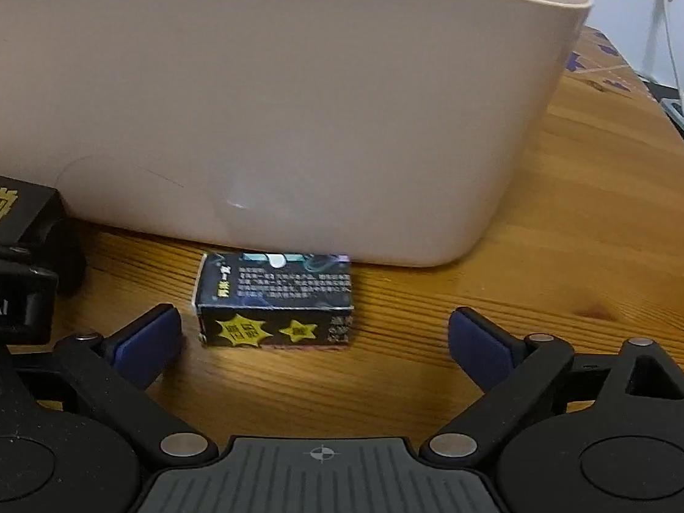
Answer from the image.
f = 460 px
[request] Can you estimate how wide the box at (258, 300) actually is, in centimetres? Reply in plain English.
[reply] The true width of the box at (258, 300) is 3.2 cm.
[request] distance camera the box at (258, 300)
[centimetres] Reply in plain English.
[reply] The range from the camera to the box at (258, 300) is 13.9 cm.
